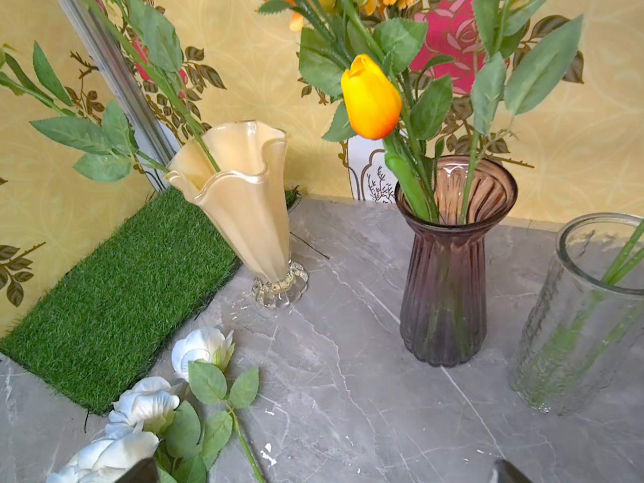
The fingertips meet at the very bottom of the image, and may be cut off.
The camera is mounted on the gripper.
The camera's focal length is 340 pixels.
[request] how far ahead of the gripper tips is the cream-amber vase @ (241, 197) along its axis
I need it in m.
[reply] 0.30 metres
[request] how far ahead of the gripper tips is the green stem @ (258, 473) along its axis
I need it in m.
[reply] 0.18 metres
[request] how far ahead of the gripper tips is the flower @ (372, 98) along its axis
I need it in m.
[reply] 0.16 metres
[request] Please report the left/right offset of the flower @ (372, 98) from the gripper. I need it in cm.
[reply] right: 3 centimetres
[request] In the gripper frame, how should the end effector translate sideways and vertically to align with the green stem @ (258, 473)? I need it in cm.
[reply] left: 7 centimetres, then down: 25 centimetres
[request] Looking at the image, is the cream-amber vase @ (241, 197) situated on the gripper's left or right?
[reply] left
